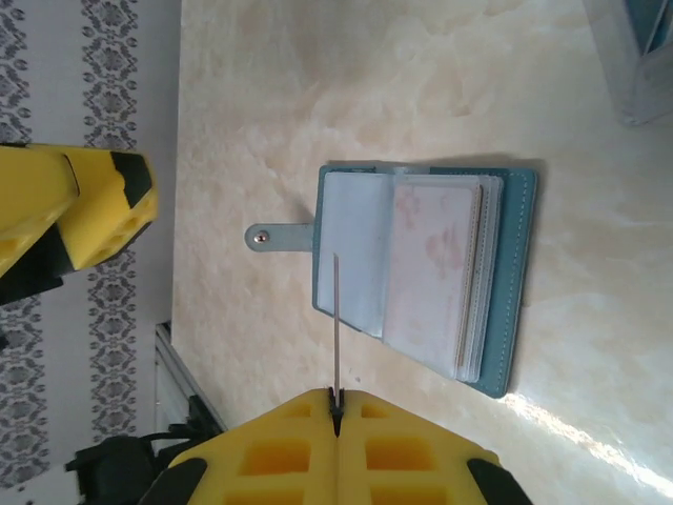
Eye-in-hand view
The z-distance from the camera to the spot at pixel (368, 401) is 84mm.
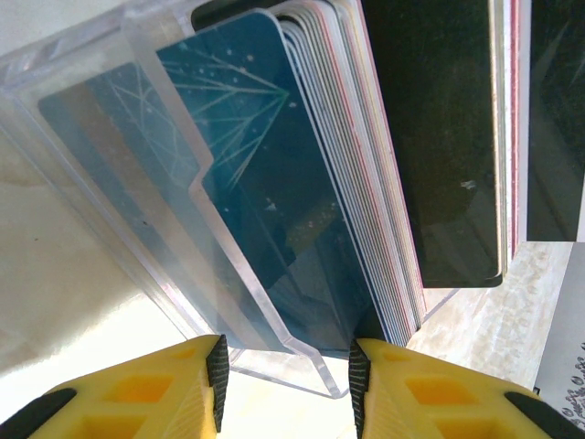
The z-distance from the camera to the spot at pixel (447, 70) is 63mm.
